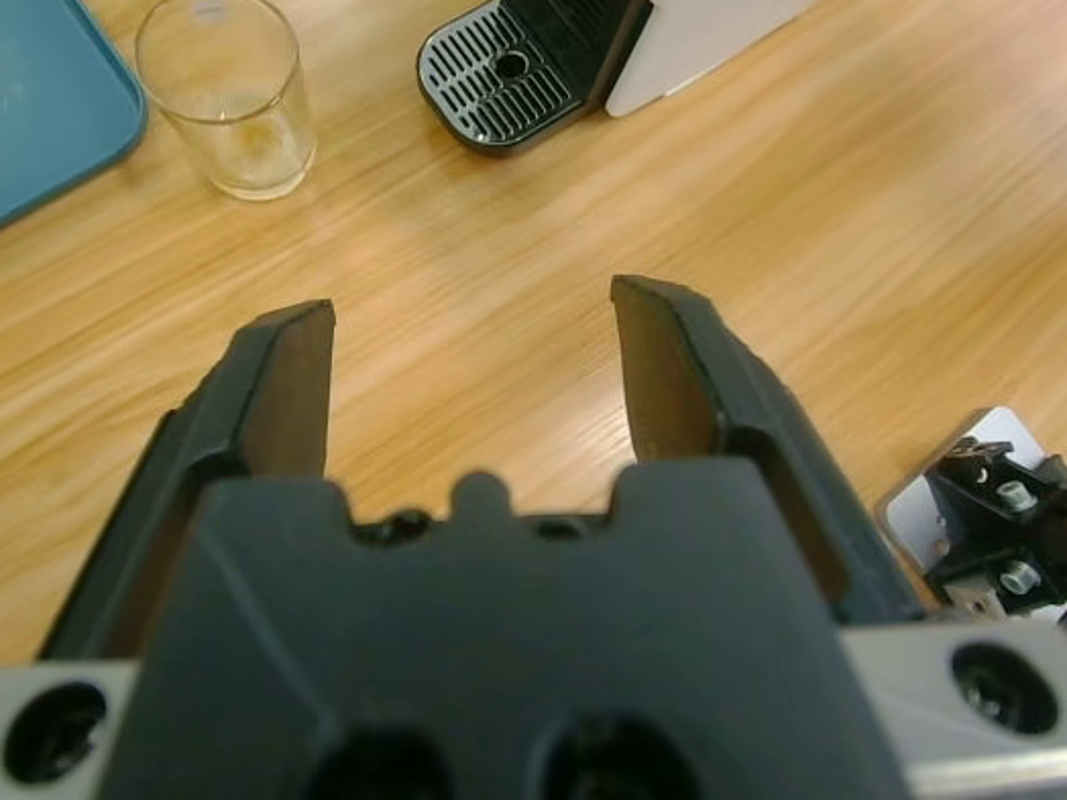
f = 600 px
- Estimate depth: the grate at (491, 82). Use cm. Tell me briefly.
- About 34.8 cm from the camera.
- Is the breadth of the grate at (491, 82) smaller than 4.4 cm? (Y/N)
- N.
